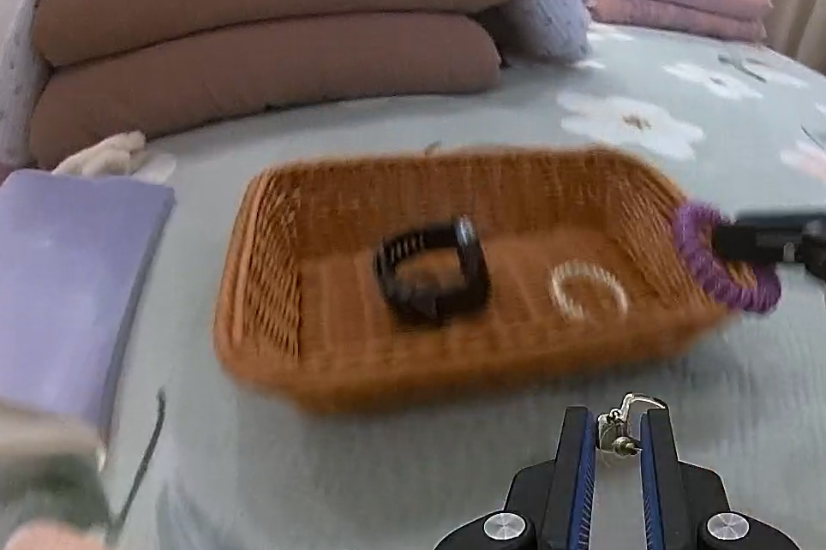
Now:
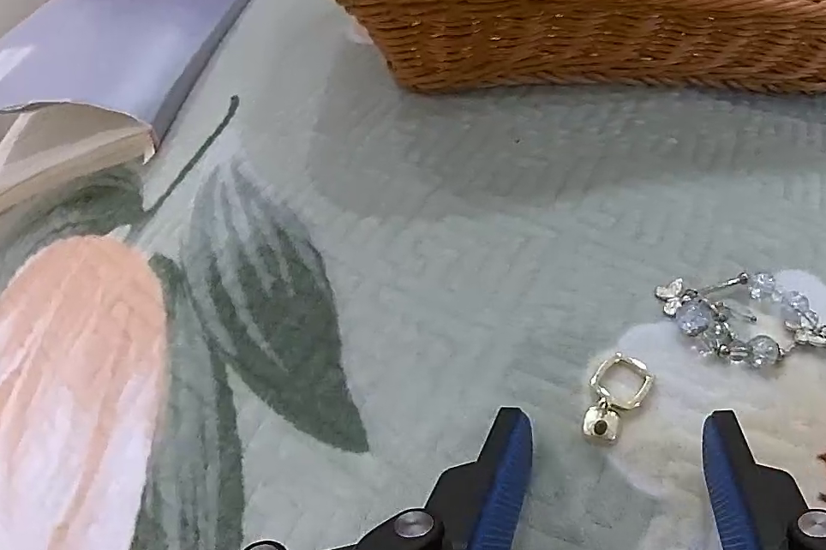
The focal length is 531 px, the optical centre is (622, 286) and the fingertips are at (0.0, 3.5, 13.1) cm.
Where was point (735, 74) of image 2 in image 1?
[585, 368]
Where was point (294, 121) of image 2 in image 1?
[218, 436]
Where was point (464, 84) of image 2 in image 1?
[351, 411]
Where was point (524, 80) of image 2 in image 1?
[401, 403]
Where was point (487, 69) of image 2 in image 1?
[369, 402]
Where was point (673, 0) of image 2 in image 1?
[517, 361]
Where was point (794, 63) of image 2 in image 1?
[638, 351]
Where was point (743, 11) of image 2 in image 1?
[578, 353]
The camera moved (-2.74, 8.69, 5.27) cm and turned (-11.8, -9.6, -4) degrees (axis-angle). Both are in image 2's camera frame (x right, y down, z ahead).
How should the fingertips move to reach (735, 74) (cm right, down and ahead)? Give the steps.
In image 1: (585, 368)
Lens distortion: too large to triangulate
Estimated depth ≈ 23.8 cm
Right of the camera ≈ 5.5 cm
Down from the camera ≈ -10.2 cm
From the fingertips = (right, down, depth) − fingertips = (5.5, -10.2, 23.8) − (0.0, 3.5, 13.1) = (5.5, -13.7, 10.7) cm
Between the fingers? no
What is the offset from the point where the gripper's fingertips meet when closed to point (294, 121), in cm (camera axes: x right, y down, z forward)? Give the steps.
In image 1: (218, 436)
Lens distortion: too large to triangulate
Estimated depth ≈ 18.6 cm
Right of the camera ≈ -13.9 cm
Down from the camera ≈ -7.0 cm
From the fingertips = (right, down, depth) − fingertips = (-13.9, -7.0, 18.6) − (0.0, 3.5, 13.1) = (-13.9, -10.5, 5.5) cm
Between the fingers? no
